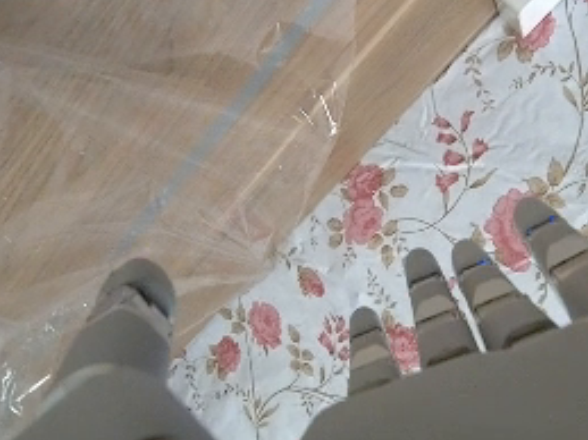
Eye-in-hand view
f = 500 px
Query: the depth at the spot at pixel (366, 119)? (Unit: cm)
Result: 58.6 centimeters
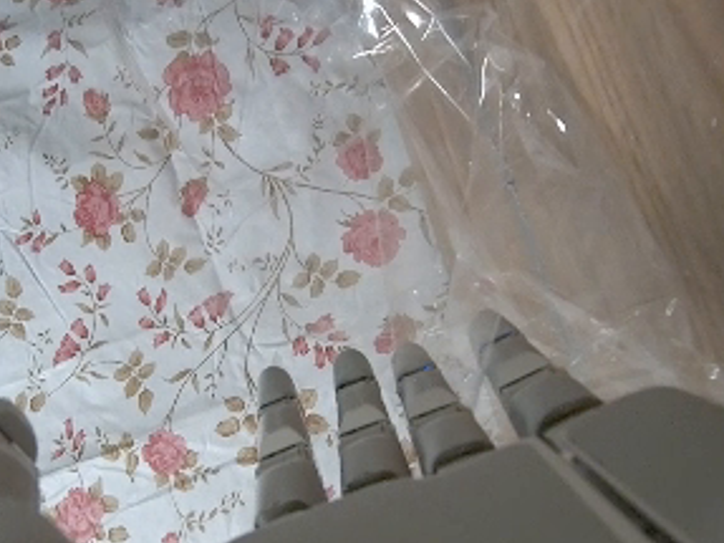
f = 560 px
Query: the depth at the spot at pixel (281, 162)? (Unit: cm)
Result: 64.7 centimeters
